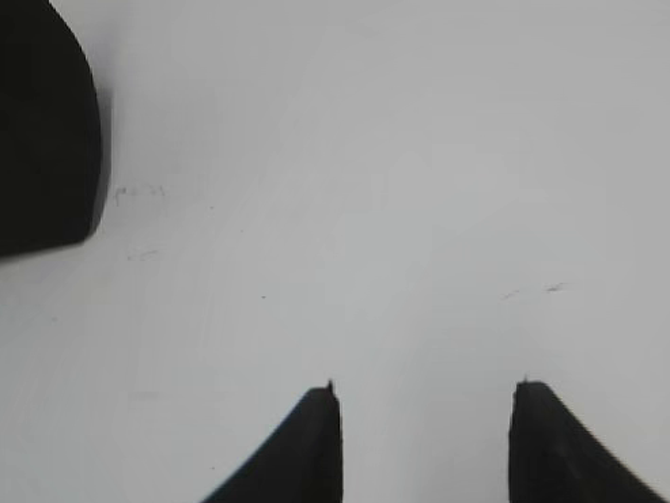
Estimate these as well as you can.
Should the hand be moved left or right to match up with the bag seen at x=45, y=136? From what I can see, left.
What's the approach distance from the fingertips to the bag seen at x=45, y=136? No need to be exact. That'd be 0.27 m.
